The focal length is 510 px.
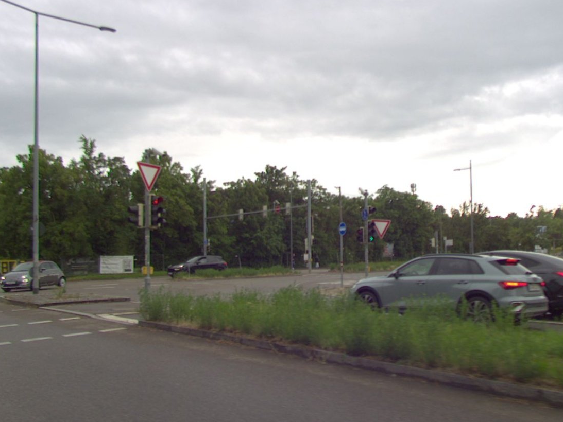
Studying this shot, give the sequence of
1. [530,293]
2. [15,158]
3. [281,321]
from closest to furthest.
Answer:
[281,321] → [530,293] → [15,158]

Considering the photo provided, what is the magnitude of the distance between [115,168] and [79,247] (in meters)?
8.38

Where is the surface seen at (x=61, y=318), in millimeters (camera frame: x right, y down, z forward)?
(-5448, 2619, 13063)

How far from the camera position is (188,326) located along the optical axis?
983cm

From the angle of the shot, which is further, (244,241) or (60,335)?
(244,241)

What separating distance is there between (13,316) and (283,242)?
188ft

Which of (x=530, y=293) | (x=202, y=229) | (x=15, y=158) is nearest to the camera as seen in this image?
(x=530, y=293)

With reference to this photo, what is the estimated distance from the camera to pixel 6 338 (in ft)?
32.9

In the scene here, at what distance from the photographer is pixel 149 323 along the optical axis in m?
10.7

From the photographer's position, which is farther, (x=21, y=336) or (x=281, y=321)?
(x=21, y=336)

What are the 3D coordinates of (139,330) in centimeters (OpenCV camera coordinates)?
(-289, 238, 1064)

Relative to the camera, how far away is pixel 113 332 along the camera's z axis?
1041 cm

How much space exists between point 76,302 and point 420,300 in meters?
11.5

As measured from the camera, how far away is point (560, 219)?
55626mm

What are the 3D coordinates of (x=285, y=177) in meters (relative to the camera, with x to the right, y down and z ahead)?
(0.71, -4.49, 72.48)

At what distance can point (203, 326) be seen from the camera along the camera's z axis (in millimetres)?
9375

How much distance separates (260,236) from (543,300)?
54.1 metres

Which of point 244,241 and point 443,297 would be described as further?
point 244,241

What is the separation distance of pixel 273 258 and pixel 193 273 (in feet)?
96.8

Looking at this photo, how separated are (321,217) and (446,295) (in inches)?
2692

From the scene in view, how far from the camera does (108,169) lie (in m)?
51.9

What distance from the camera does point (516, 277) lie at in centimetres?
891

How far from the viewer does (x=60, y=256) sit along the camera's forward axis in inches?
1895
